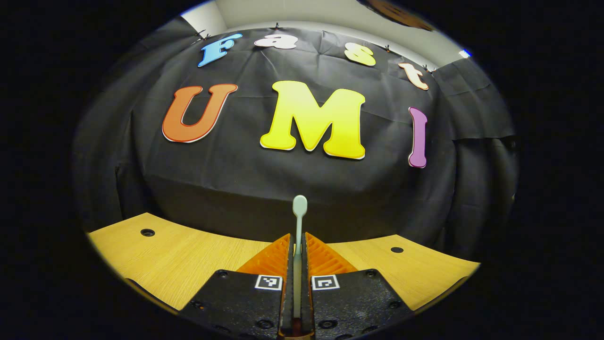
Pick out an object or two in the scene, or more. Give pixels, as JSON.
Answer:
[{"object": "pale wall", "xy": [302, 14]}, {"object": "tabletop", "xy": [189, 264]}]

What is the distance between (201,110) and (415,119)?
916mm

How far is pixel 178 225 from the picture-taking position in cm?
34.6

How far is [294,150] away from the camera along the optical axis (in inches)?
17.97

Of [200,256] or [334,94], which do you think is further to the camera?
[334,94]

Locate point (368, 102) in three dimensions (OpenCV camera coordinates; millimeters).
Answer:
(274, -329, 507)

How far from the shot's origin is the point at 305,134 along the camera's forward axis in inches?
18.30

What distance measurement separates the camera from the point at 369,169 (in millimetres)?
483

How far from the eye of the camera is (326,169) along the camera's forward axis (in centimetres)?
46.0

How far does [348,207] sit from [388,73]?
2.707 ft

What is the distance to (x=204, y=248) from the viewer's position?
0.29 meters

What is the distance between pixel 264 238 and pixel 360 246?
317mm

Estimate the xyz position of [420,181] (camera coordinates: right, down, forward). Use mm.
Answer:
(532, 39, 519)

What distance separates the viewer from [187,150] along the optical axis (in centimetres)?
38.5

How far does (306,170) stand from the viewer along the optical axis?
17.73 inches

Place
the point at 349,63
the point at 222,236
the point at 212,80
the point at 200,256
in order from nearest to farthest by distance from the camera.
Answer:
the point at 200,256
the point at 222,236
the point at 212,80
the point at 349,63

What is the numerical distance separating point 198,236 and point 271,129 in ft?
1.45

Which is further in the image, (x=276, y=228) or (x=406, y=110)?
(x=406, y=110)
